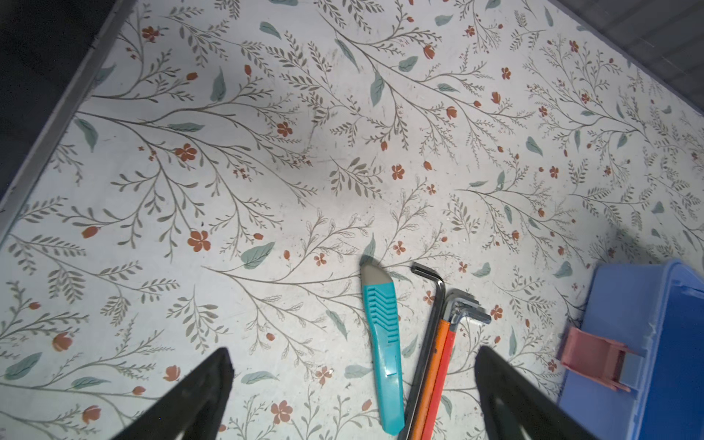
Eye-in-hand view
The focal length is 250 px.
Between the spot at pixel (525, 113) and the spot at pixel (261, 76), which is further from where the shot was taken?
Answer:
the spot at pixel (525, 113)
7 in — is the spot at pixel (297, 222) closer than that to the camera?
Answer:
no
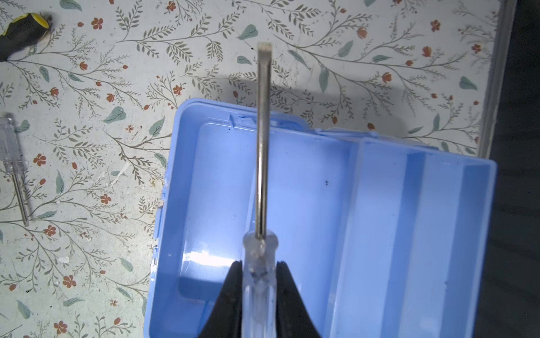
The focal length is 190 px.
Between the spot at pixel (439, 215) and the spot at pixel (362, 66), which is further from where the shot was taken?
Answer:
the spot at pixel (362, 66)
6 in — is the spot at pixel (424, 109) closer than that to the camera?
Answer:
no
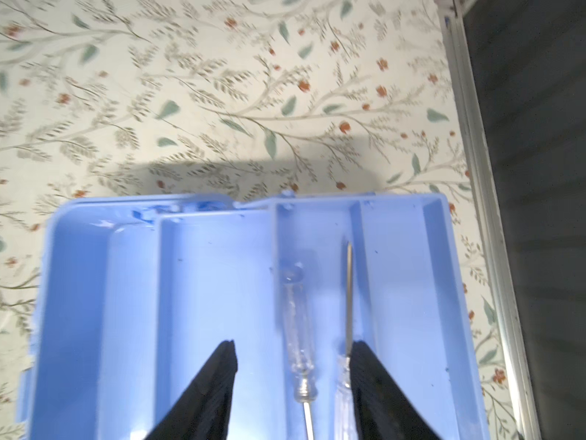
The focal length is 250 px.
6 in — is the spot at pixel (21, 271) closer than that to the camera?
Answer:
no
